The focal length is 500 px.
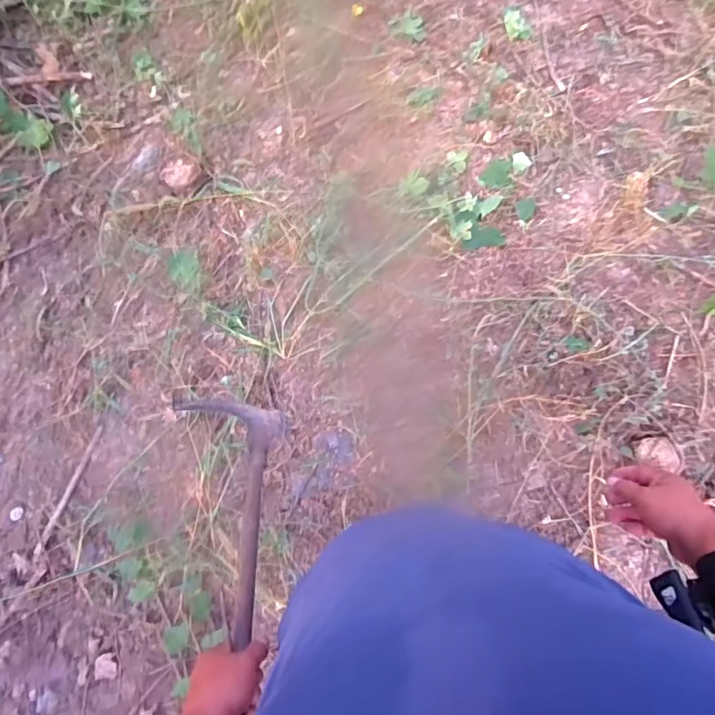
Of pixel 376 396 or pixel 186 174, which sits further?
pixel 186 174

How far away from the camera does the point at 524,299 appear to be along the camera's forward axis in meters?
1.374

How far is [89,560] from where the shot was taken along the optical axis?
1.248 metres

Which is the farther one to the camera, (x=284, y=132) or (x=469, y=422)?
(x=284, y=132)

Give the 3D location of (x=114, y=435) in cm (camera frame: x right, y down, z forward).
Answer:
(-64.8, 20.9, 134.2)

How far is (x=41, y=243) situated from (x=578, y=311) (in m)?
1.546

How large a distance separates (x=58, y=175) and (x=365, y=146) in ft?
3.064

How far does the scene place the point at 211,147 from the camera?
149.5 centimetres

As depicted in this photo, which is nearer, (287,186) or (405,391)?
(405,391)

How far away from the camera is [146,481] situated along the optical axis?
132.0 centimetres

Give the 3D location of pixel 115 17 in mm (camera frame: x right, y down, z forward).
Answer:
(-755, -1061, 1569)

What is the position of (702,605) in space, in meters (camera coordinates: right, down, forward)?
(0.323, 0.232, 0.471)

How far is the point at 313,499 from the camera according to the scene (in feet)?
4.324

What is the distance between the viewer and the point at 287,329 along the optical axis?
141.7 cm

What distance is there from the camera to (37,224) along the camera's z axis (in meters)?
1.506

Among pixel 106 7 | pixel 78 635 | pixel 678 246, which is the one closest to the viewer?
pixel 78 635

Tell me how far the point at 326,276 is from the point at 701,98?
50.08 inches

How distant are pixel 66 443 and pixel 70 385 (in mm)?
153

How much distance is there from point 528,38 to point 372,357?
1.194m

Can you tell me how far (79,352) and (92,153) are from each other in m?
0.631

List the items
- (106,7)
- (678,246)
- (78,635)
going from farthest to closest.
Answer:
(106,7) → (678,246) → (78,635)

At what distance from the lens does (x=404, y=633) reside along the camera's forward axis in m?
0.272

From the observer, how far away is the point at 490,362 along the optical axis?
1349 millimetres
